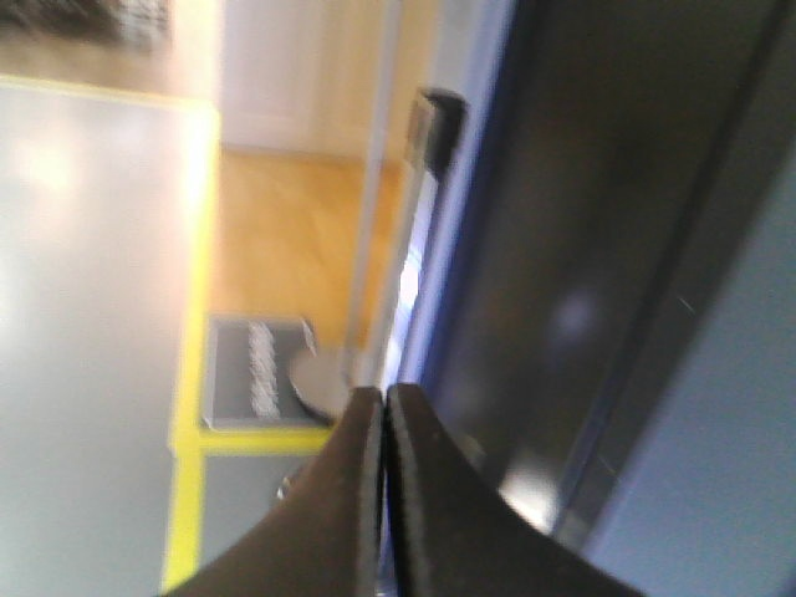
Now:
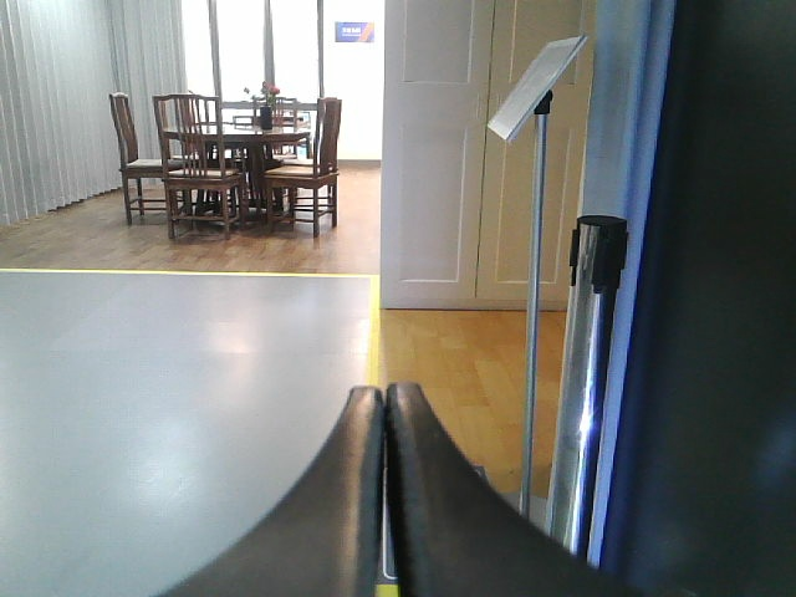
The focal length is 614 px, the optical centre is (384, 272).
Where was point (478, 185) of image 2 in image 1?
[331, 20]
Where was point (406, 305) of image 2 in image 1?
[245, 144]
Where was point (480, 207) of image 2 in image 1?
[331, 45]
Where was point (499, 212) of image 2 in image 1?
[351, 54]
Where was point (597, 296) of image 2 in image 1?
[430, 175]
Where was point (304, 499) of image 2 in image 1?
on the gripper
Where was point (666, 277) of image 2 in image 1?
[496, 158]
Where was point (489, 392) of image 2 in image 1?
[322, 243]
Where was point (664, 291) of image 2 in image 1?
[493, 172]
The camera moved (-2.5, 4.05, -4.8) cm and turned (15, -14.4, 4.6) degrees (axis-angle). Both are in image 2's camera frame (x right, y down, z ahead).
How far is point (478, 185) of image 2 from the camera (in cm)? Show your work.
In image 1: (331, 20)
Lens distortion: small
Corrected for the turn = (331, 20) rotated by (-15, 14.4, -4.6) degrees = (473, 191)
Disparity in y = 191 - 185 = 6 px, too small to triangulate
Estimated depth ≈ 263.5 cm
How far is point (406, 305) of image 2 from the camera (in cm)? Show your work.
In image 1: (245, 144)
Lens distortion: small
Corrected for the turn = (245, 144) rotated by (-15, 14.4, -4.6) degrees = (400, 313)
Disparity in y = 313 - 305 = 8 px, too small to triangulate
Estimated depth ≈ 280.7 cm
